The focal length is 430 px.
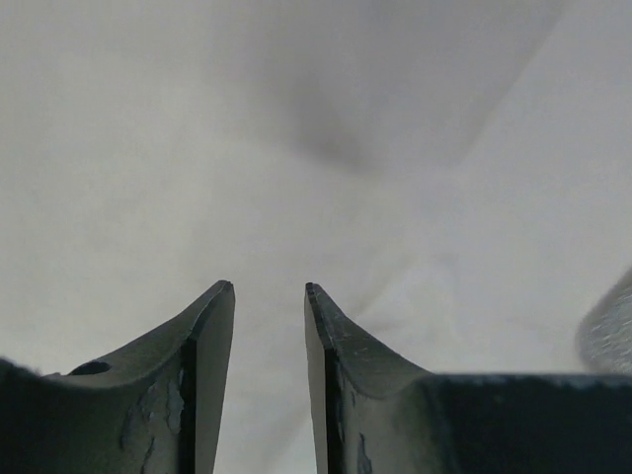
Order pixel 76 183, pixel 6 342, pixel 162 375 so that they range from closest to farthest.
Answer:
pixel 162 375, pixel 76 183, pixel 6 342

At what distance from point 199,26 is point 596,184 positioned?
225 millimetres

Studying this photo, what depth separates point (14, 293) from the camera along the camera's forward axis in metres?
0.23

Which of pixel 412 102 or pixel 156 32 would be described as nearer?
pixel 156 32

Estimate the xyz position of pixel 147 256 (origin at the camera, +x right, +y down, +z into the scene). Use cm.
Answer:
(-9.2, 1.1, 22.6)

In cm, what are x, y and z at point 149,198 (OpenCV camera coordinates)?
(-8.5, -1.9, 21.3)

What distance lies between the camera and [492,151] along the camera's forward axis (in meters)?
0.23

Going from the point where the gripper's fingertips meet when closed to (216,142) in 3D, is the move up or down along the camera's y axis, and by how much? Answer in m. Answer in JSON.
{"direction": "up", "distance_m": 0.064}

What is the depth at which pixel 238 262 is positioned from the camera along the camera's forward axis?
23.6 cm

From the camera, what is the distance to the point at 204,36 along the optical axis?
184 millimetres

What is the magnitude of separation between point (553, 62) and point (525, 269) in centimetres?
11.8

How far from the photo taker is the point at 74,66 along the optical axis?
180 millimetres

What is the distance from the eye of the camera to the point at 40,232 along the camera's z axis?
211 mm

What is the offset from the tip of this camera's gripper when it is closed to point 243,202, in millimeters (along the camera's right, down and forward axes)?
(-21, -36, 73)

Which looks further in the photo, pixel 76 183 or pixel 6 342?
pixel 6 342

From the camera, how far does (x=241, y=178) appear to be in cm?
21.5

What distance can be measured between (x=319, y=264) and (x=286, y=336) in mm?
54

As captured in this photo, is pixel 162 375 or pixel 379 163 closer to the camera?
pixel 162 375

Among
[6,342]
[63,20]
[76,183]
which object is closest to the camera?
[63,20]

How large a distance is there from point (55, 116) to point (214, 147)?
7.4 centimetres

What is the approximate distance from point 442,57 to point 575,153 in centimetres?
9.4

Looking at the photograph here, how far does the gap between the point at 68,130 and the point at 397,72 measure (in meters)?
0.16

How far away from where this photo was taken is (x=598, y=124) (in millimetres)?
232

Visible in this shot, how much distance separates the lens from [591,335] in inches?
11.43

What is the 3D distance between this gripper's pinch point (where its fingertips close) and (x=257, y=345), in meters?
0.13

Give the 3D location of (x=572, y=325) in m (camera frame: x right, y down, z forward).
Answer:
(0.170, 0.059, 0.295)

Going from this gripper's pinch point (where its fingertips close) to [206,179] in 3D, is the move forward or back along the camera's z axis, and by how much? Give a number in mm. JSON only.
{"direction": "forward", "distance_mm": 64}
